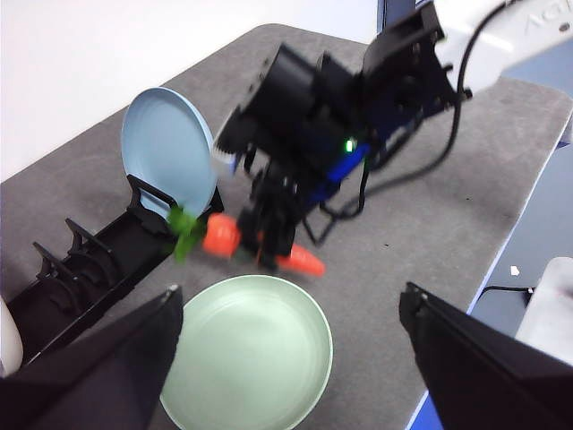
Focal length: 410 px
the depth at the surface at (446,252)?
0.554 metres.
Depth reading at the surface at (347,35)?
1.485 metres.
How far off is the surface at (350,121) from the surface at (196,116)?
0.272 metres.
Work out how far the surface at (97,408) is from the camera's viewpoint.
0.084 metres.
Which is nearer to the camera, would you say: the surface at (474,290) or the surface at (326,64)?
The surface at (326,64).
